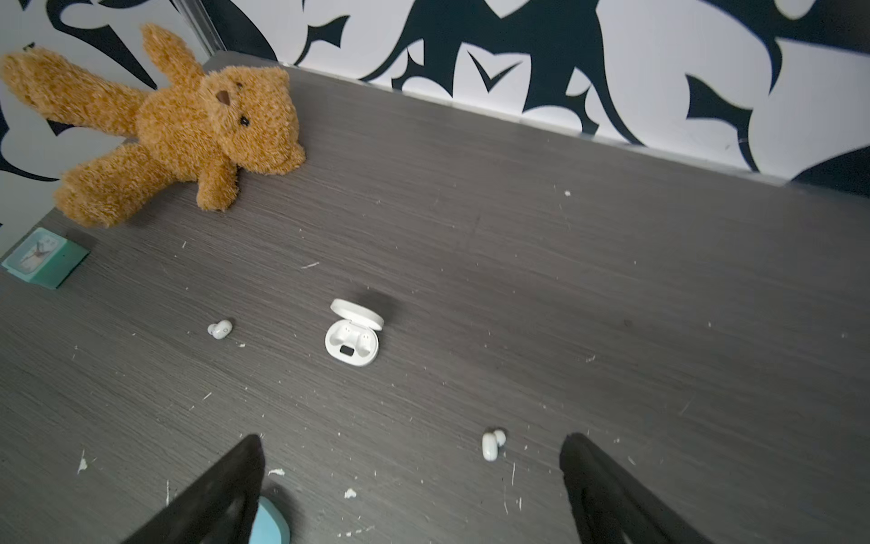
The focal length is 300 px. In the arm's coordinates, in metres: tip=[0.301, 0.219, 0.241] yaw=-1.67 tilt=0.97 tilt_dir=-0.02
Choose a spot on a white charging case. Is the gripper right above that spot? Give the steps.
White charging case: at (351, 338)
Where the gripper would land: (439, 451)
Gap right in the image ≈ -0.091 m
Gap up in the image ≈ 0.102 m
Image right, in the arm's axes = (cos(yaw), sin(yaw)) = (cos(-1.67), sin(-1.67)) = (-0.099, -0.995)
Image up, in the arm's axes = (-sin(yaw), cos(yaw)) = (0.995, -0.099)
Move = gap right × image right + gap up × image up = -0.091 × (-0.099, -0.995) + 0.102 × (0.995, -0.099) = (0.110, 0.080) m
Target = tip + move = (0.301, 0.219) + (0.110, 0.080) = (0.411, 0.299) m
Length of the move = √(0.110² + 0.080²) = 0.136 m
Lined up (within 0.02 m)? 0.136 ≥ 0.02, so no
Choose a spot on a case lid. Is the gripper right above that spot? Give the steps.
Case lid: at (345, 308)
Where the gripper would land: (439, 451)
Gap right in the image ≈ -0.088 m
Gap up in the image ≈ 0.120 m
Image right, in the arm's axes = (cos(yaw), sin(yaw)) = (cos(-1.67), sin(-1.67)) = (-0.099, -0.995)
Image up, in the arm's axes = (-sin(yaw), cos(yaw)) = (0.995, -0.099)
Move = gap right × image right + gap up × image up = -0.088 × (-0.099, -0.995) + 0.120 × (0.995, -0.099) = (0.128, 0.076) m
Target = tip + move = (0.301, 0.219) + (0.128, 0.076) = (0.429, 0.295) m
Length of the move = √(0.128² + 0.076²) = 0.149 m
Lined up (within 0.02 m)? 0.149 ≥ 0.02, so no
